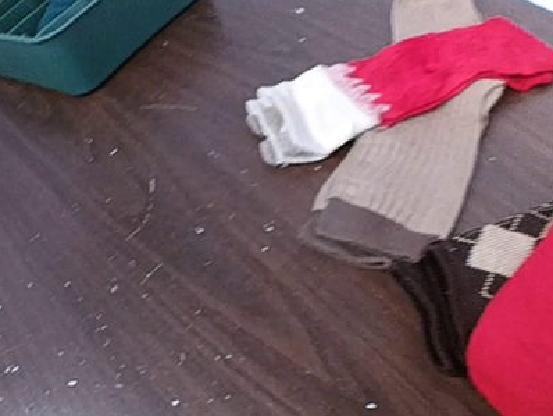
**which one is more distant the spot at <463, 196> or the spot at <367, 11>**
The spot at <367, 11>, I'd say.

**Could you check which is nearer to the camera, the spot at <179, 231> or the spot at <467, 255>?**
Should be the spot at <467, 255>.

**Judging from the image, how far is the spot at <32, 100> from the spot at <196, 319> (millimeters)?**
335 millimetres

**How far is the spot at <463, 196> located from the spot at <179, 231> (millimeters)?**
~189 millimetres

**Determine whether the spot at <196, 319> is located at a distance greater than 160 millimetres from the camera.**
yes

**What's the depth of the spot at <32, 100> in this frame (millimeters)?**
About 455 millimetres.

**How far away does the spot at <282, 338> sit from the point where this was shot (millimeters)?**
The depth is 261 millimetres.

